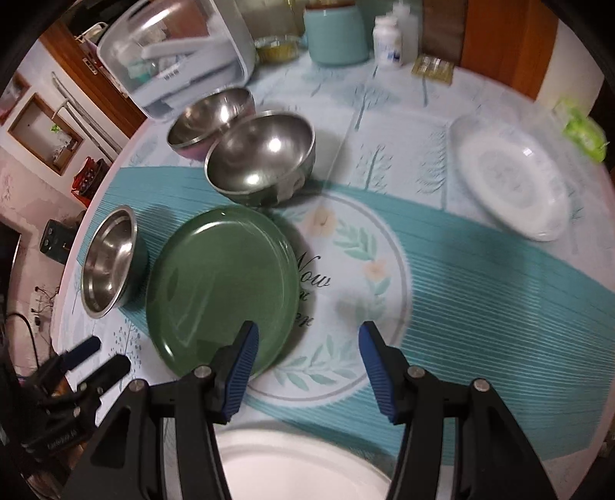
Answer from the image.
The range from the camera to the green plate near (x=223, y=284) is 21.7 centimetres.
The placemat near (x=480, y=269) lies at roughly 17.2 centimetres from the camera.
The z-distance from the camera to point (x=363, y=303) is 18.8 centimetres.
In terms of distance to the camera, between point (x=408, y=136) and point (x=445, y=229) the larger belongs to point (x=408, y=136).
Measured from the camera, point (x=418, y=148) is 22.2 centimetres away.
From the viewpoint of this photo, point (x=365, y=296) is 18.9 centimetres away.
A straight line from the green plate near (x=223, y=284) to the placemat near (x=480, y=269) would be 24.3 centimetres long.
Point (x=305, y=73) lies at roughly 31.7 centimetres from the camera.
